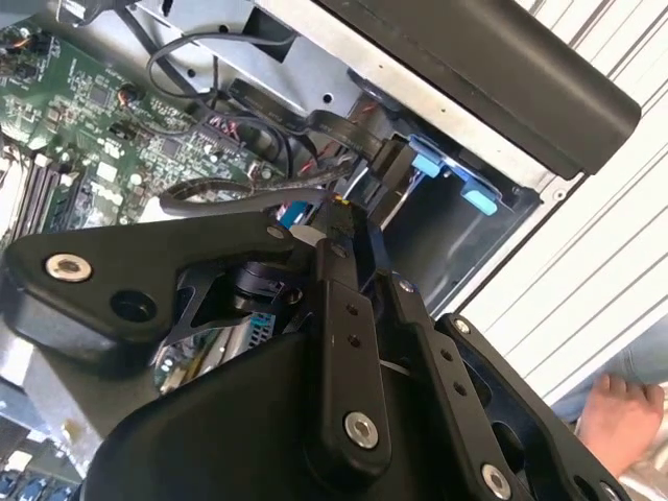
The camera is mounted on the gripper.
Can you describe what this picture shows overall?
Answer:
A black robotic gripper reaches into an open metal computer chassis with cables and electronics inside. The chassis sits on a pale, ridged surface. Part of a person is visible off to one side.
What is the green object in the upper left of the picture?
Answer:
A circuit board
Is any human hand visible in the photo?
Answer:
Yes, part of a hand can be seen.
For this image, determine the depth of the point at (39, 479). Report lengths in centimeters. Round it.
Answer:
33
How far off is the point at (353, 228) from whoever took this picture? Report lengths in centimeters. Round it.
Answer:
15
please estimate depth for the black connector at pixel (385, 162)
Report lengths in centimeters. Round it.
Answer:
12
